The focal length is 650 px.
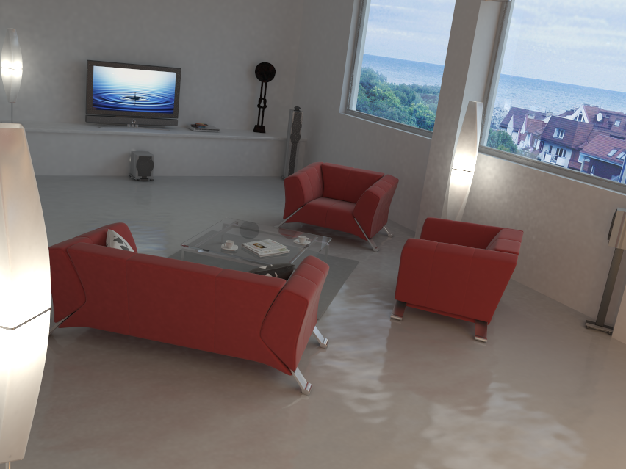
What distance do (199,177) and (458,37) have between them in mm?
4466

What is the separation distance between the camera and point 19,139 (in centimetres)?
229

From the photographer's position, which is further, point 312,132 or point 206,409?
point 312,132

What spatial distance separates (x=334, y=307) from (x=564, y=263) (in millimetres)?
2430

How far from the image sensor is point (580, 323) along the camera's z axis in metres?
6.05

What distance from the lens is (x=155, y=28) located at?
9556 mm

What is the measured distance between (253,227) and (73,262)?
8.73 feet

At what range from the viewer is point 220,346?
13.9ft

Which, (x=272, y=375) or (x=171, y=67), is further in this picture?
(x=171, y=67)

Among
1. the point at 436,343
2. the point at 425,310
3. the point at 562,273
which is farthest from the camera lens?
the point at 562,273

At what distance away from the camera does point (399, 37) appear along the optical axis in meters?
8.71

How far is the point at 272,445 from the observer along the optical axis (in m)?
3.66

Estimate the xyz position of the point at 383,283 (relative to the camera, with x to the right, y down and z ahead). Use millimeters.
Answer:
(694, 482, 6410)

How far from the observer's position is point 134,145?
933cm

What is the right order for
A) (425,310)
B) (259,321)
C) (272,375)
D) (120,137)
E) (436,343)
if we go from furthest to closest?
(120,137), (425,310), (436,343), (272,375), (259,321)

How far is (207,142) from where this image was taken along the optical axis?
9.87 metres

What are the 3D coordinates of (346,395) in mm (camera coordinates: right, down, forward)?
(218, 1055, 4293)

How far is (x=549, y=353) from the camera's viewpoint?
5.32m

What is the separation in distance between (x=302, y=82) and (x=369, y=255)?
454cm

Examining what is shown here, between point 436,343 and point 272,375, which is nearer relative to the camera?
point 272,375

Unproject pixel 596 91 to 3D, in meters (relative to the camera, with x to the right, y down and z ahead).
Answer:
(2.68, -1.36, 6.21)

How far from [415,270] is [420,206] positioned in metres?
2.58

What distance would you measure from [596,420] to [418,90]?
16.8 feet
